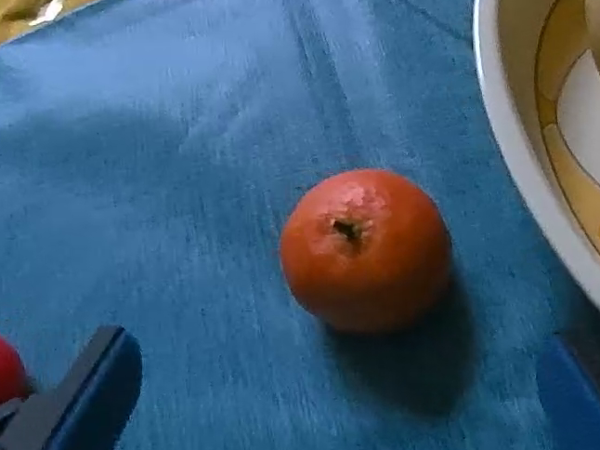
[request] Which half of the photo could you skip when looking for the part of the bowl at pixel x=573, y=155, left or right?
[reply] Left.
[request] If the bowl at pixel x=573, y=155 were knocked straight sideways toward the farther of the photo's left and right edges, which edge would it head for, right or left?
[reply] Left.
